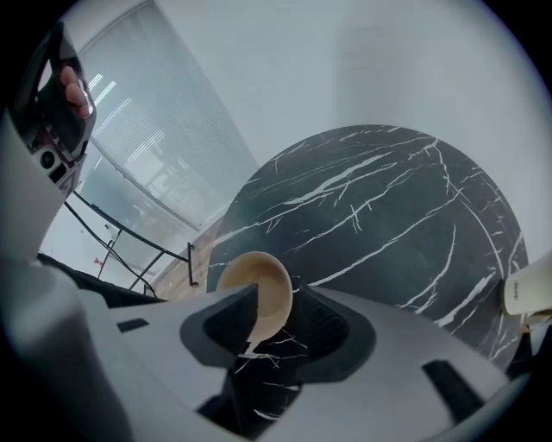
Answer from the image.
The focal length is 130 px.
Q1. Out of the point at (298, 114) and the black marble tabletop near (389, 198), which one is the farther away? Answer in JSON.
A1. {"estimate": "point at (298, 114)"}

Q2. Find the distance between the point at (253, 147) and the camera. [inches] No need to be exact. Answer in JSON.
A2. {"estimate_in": 47}

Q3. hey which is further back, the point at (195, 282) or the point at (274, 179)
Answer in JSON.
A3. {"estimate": "point at (195, 282)"}

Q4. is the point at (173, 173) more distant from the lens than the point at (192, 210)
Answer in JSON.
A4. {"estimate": false}

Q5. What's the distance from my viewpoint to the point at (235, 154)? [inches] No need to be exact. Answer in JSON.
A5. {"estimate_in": 47}

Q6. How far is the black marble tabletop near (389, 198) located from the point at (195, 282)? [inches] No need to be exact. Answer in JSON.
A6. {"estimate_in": 62}

